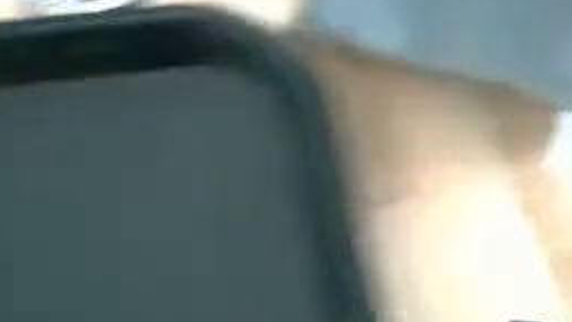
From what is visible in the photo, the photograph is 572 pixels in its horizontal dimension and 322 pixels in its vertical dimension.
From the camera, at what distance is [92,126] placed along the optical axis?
1.294 feet

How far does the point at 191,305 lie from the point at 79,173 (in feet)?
0.303

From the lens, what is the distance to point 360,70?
42.5 cm

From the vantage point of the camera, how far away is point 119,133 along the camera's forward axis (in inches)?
15.45

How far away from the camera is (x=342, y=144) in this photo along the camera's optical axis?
39.5 cm

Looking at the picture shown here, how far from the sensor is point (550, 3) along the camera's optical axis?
35.2 centimetres

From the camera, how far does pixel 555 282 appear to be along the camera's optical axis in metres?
0.352

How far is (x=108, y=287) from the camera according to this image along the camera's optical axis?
34.7cm

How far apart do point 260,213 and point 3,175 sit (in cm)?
12.8

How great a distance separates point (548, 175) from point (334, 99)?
127 mm

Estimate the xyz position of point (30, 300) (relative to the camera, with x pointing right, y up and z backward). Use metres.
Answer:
(-0.116, -0.065, -0.343)

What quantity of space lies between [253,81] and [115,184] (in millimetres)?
89

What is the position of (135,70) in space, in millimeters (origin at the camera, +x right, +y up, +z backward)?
(-79, 48, -407)

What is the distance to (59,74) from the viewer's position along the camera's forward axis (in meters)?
0.402

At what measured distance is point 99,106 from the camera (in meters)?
0.401

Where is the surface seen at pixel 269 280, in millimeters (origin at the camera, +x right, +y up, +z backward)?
(-7, -58, -348)

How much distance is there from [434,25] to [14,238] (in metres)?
0.225

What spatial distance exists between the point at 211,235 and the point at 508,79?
171 mm
